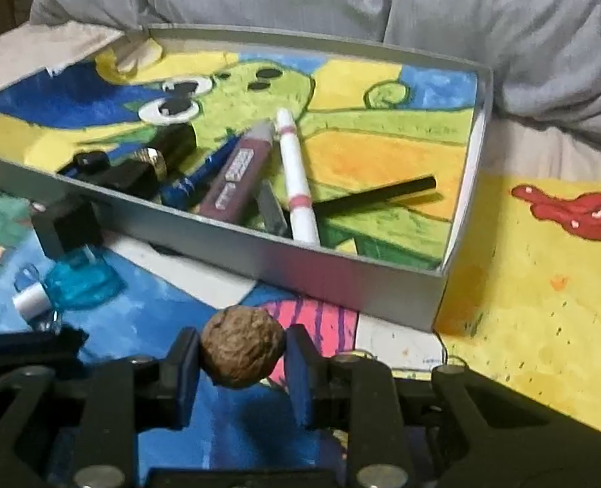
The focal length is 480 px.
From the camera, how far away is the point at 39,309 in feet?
0.684

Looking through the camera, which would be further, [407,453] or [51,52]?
[51,52]

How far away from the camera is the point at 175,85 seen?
396mm

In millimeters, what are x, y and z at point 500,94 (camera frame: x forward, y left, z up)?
(340, -160, 115)

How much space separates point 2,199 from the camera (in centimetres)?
28.8

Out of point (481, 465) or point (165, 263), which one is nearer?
point (481, 465)

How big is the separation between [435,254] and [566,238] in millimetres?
82

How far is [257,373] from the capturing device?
0.427 ft

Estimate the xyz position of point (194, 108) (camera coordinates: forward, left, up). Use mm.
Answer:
(364, 83, 108)

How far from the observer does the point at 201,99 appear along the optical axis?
37.5 centimetres

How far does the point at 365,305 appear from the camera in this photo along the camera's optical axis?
0.679ft

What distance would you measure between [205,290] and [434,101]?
0.236 m

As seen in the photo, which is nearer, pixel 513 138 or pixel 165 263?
pixel 165 263

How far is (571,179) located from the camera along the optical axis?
28.4 cm

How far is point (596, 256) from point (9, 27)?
1367 millimetres

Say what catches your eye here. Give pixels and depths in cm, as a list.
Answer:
- brown wrinkled walnut (240,354): 12.9 cm
- painted paper sheets (563,280): 21.8 cm

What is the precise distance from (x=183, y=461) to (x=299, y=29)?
37.1 centimetres

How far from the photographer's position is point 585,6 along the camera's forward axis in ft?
0.930
